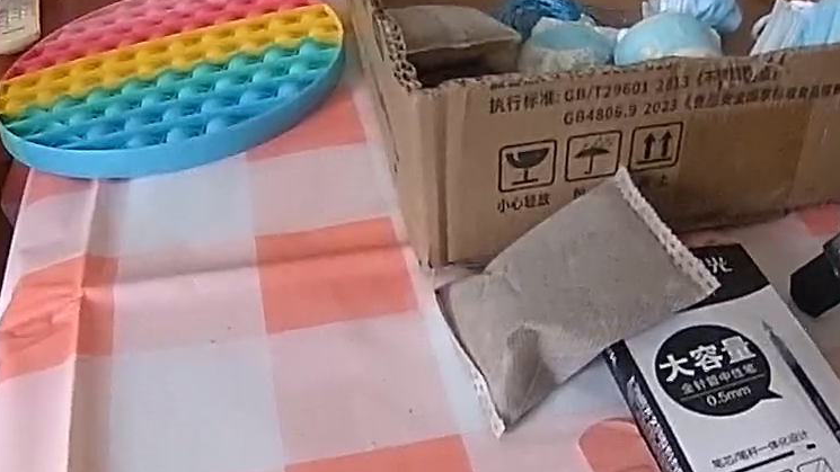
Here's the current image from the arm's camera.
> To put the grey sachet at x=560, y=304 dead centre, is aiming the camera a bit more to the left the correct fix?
no
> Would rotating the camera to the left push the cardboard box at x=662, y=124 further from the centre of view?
yes
